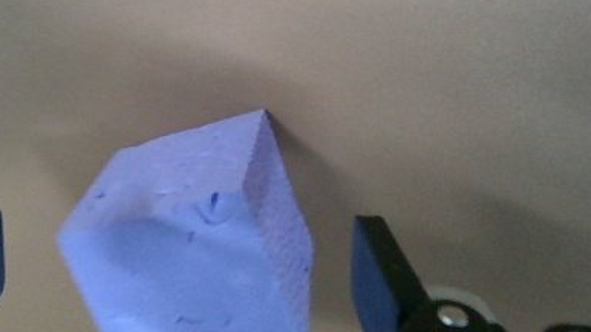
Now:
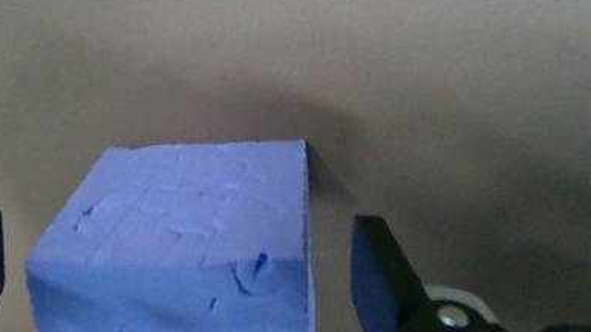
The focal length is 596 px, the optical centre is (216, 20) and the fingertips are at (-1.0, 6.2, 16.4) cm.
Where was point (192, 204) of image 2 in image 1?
[174, 172]
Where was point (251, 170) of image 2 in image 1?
[220, 139]
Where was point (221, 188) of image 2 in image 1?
[196, 157]
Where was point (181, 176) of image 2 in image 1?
[169, 156]
